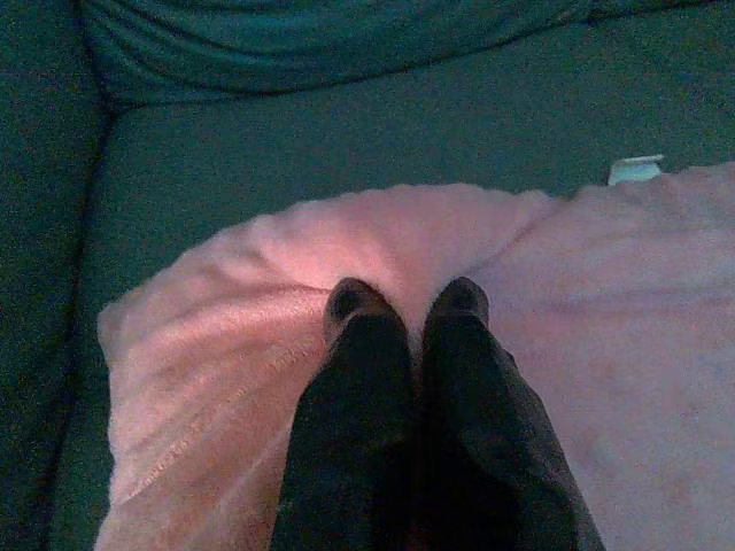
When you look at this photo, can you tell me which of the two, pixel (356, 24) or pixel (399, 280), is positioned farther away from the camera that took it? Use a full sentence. Of pixel (356, 24) and pixel (399, 280), the one sitting further away is pixel (356, 24).
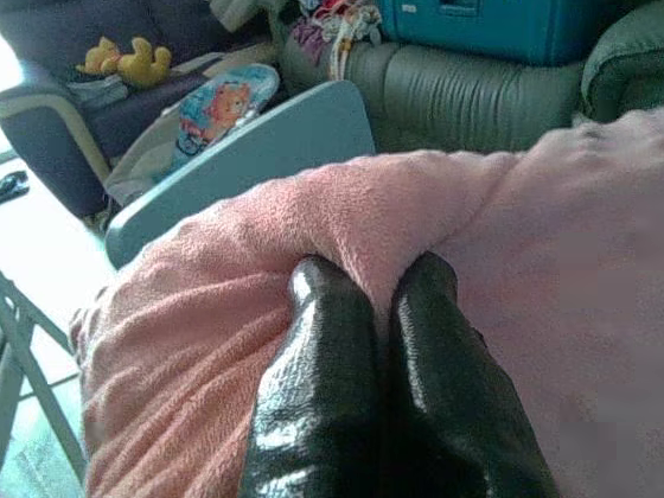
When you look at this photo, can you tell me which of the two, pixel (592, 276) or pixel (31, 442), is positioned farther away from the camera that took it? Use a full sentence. Of pixel (592, 276) and pixel (31, 442), the one sitting further away is pixel (31, 442).
